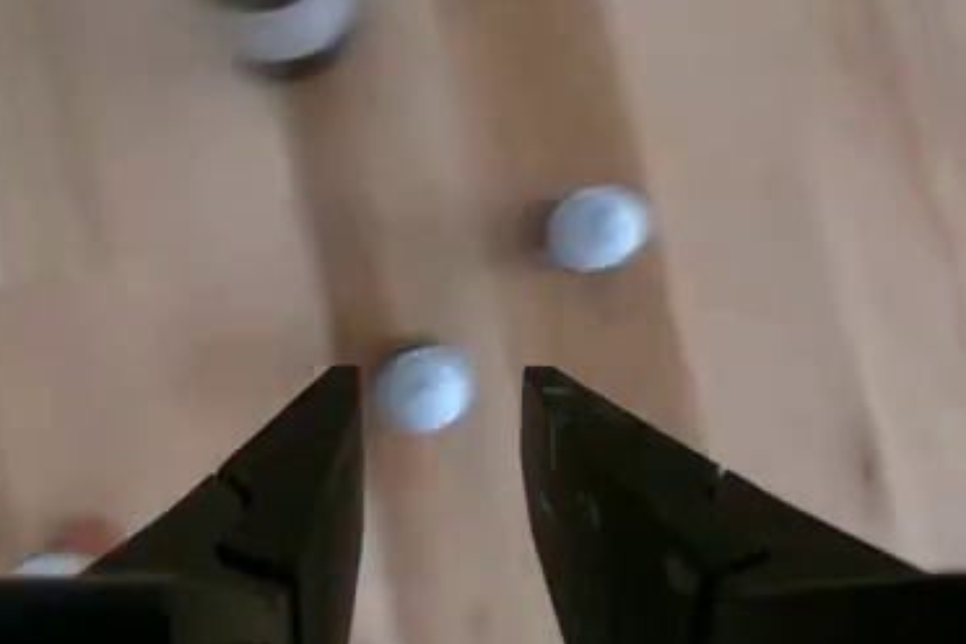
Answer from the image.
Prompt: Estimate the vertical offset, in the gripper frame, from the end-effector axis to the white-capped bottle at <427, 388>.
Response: Down 31 millimeters.

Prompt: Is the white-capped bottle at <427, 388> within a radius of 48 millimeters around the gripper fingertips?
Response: No.

